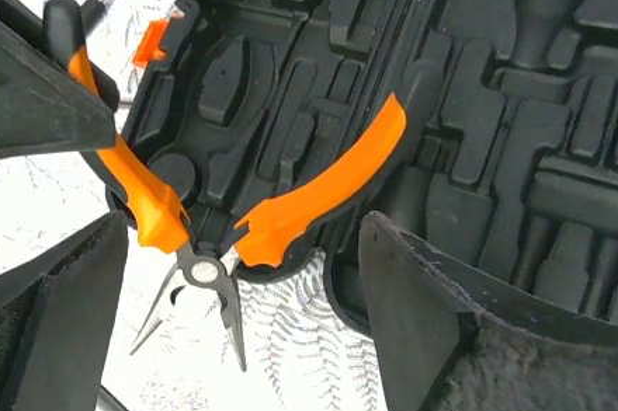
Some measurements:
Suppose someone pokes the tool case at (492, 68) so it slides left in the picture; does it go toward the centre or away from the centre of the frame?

toward the centre

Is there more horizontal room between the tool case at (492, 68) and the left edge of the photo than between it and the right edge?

yes

